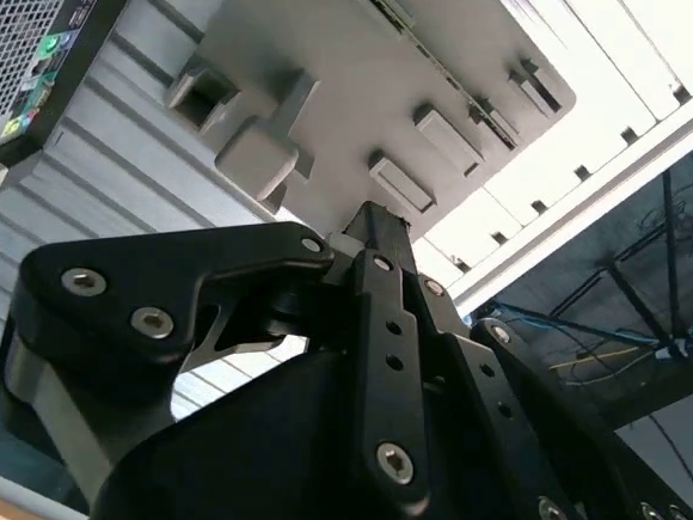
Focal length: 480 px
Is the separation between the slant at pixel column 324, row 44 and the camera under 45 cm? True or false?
true
